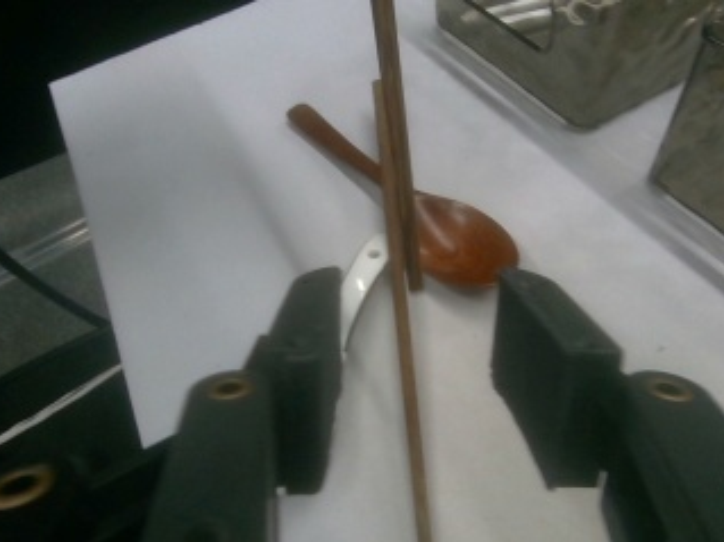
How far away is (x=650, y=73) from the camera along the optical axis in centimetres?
25.0

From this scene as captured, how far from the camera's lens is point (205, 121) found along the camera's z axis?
12.76 inches

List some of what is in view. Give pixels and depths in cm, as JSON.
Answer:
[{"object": "brown wooden spoon", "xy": [461, 241], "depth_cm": 21.5}, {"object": "white ceramic spoon", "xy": [362, 282], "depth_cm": 22.0}]

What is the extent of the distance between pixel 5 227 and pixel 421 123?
1.371 meters

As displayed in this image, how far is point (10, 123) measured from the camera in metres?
1.184

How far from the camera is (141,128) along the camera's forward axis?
0.332m

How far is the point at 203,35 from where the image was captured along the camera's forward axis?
386 mm

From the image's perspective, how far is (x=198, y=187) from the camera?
11.44 inches

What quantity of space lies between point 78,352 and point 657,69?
0.427 m

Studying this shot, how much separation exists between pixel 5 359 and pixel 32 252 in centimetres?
28.6

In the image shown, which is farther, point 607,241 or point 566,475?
point 607,241

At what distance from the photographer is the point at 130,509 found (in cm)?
6.4

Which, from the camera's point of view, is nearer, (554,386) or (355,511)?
(554,386)

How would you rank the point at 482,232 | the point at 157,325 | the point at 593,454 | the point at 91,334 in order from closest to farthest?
the point at 593,454 → the point at 482,232 → the point at 157,325 → the point at 91,334

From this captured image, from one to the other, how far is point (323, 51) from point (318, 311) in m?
0.309

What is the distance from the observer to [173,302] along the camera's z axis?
0.247m

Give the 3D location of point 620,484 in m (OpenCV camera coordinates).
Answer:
(0.034, 0.028, 0.064)

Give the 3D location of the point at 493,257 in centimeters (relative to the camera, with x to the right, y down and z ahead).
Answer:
(5.6, -0.6, 20.7)
